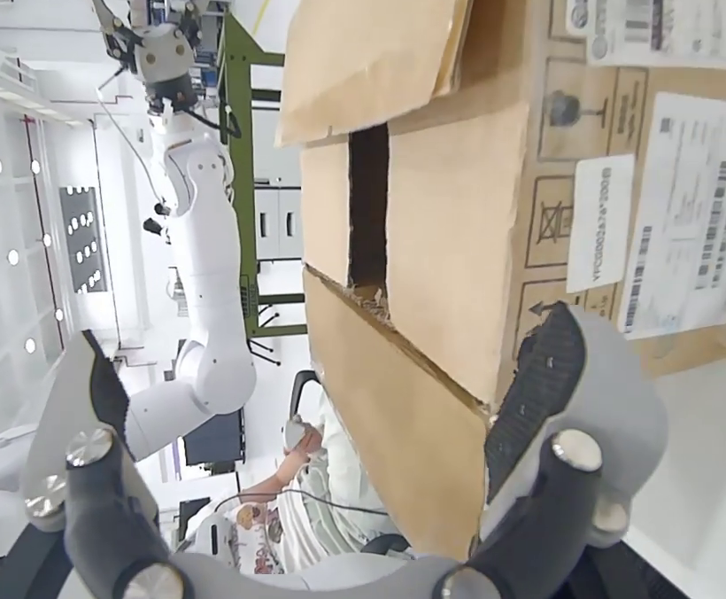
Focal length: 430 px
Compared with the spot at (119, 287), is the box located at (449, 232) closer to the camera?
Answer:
yes
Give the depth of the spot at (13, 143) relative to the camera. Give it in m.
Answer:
5.73 m
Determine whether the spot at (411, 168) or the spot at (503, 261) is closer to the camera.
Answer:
the spot at (503, 261)
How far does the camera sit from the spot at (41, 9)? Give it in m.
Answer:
4.40 m
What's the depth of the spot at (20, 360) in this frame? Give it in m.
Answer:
5.65 m
